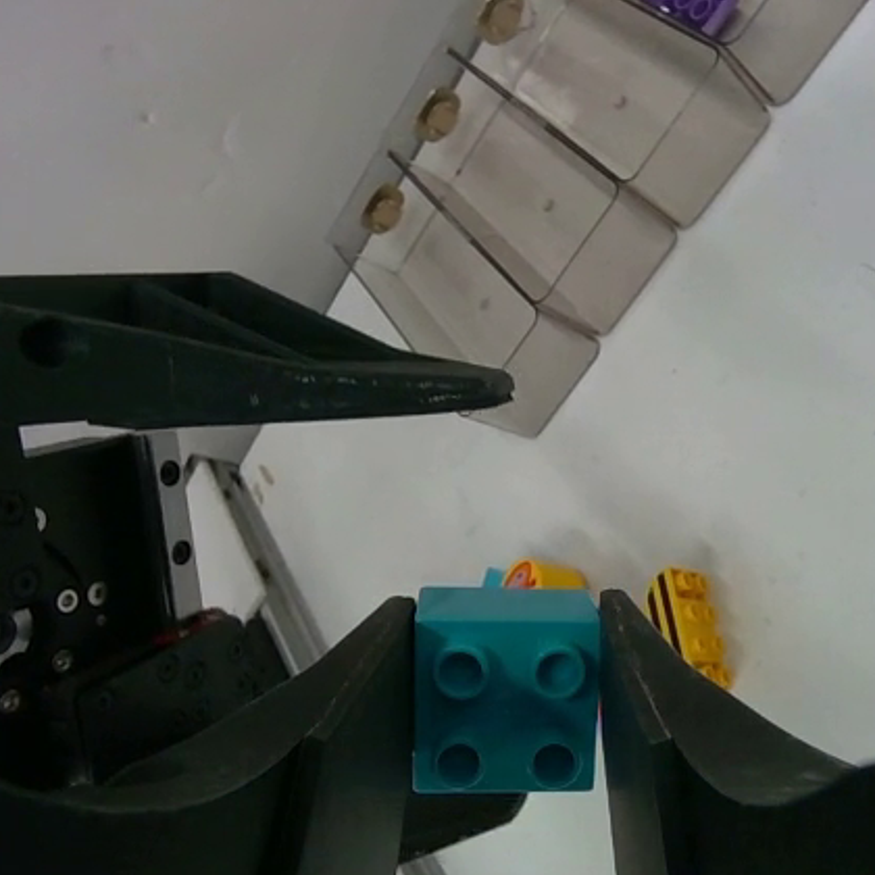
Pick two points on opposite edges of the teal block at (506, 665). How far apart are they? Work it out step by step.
True span: about 3.2 cm
Endpoints: (505, 789), (508, 589)
Span in pixels = sqrt((508 - 505)^2 + (789 - 589)^2) = 200 px
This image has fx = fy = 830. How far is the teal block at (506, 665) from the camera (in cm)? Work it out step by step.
Depth = focal length * true span / span in pixels = 830 * 3.2 / 200 = 13.3 cm
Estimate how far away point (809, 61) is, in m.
0.432
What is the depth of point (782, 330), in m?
0.420
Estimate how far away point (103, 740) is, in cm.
17.8
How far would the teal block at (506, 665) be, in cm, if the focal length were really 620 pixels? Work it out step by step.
Depth = focal length * true span / span in pixels = 620 * 3.2 / 200 = 9.9 cm
